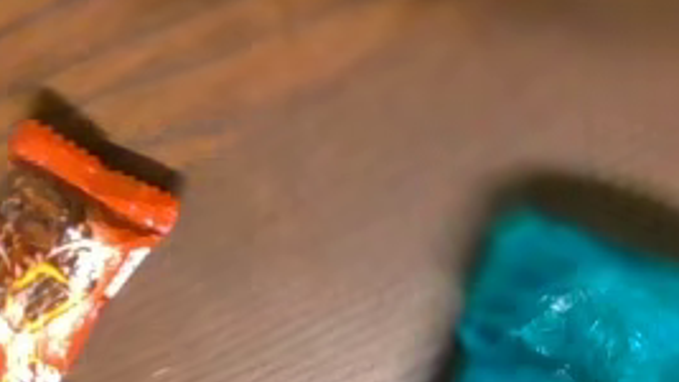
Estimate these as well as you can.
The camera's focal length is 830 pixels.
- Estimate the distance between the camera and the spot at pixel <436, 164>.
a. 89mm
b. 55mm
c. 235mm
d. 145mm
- c.
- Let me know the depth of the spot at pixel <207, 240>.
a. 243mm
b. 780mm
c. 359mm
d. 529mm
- a.
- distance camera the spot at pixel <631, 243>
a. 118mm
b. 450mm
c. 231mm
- c.
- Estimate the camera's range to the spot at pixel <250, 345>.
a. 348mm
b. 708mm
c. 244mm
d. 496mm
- c.
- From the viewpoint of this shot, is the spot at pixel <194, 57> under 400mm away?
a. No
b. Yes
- b.
